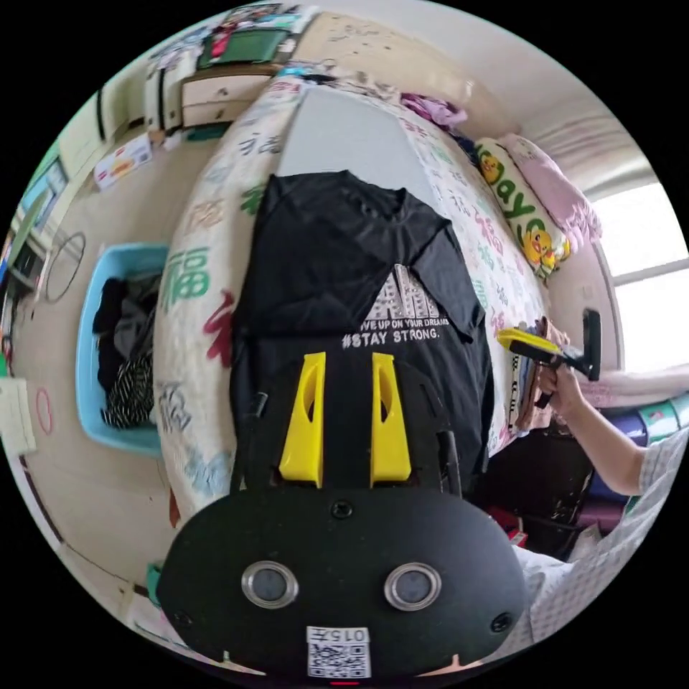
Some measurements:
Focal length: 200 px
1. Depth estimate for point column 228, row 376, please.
24.8 centimeters.
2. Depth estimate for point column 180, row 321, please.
23.0 centimeters.
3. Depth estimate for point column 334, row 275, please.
31.3 centimeters.
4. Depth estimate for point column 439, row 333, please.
39.1 centimeters.
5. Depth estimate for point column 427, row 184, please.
50.9 centimeters.
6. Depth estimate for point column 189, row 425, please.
21.6 centimeters.
